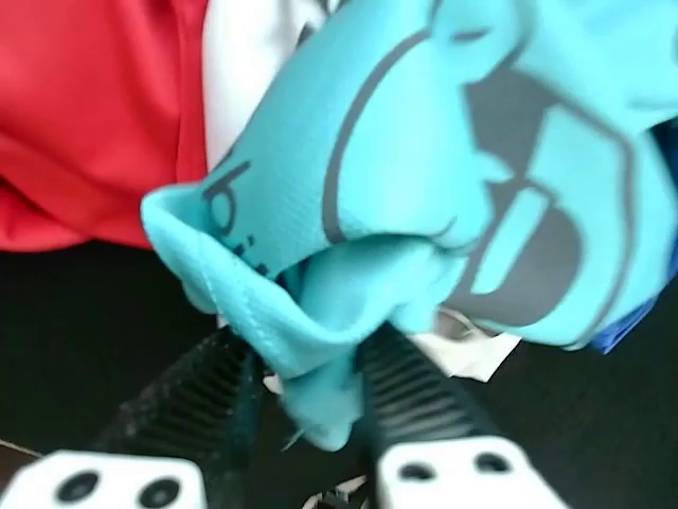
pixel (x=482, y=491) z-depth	7.2 cm
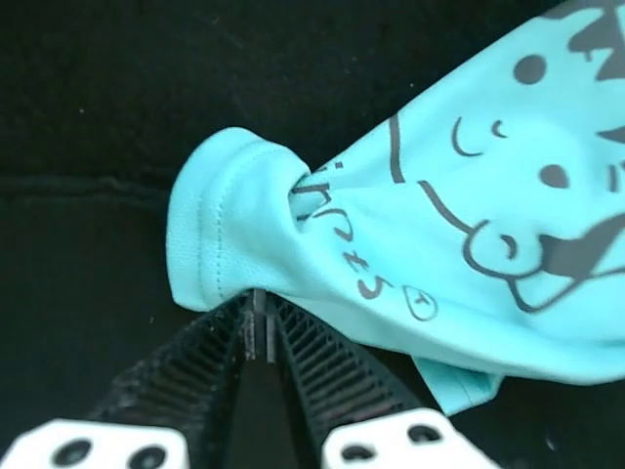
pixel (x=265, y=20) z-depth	17.5 cm
